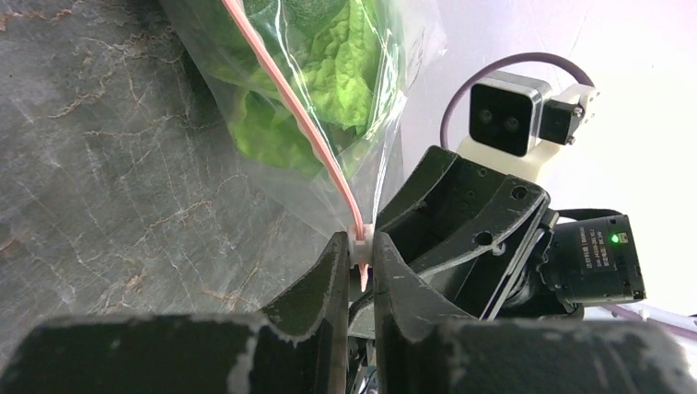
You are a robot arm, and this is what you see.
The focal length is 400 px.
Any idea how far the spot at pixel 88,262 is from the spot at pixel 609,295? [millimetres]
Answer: I'd say 284 millimetres.
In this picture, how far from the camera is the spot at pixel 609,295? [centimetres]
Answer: It's about 25.1 centimetres away.
